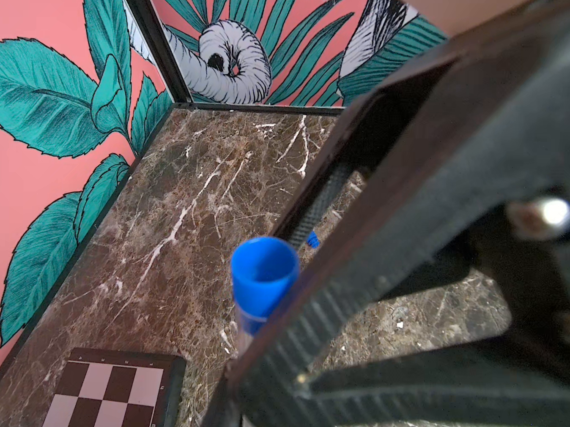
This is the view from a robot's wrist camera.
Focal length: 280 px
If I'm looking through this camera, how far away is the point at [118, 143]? 0.535 m
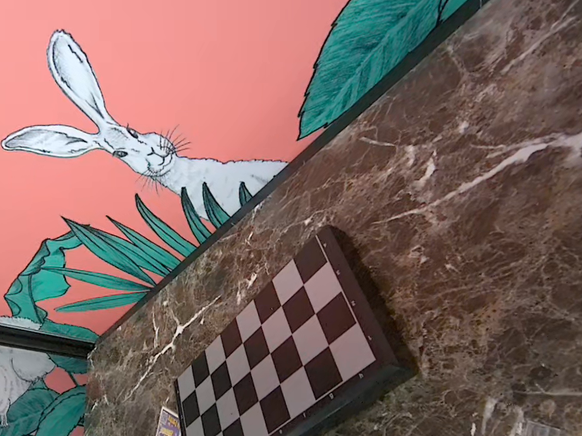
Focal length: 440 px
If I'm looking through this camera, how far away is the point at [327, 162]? 0.498 m
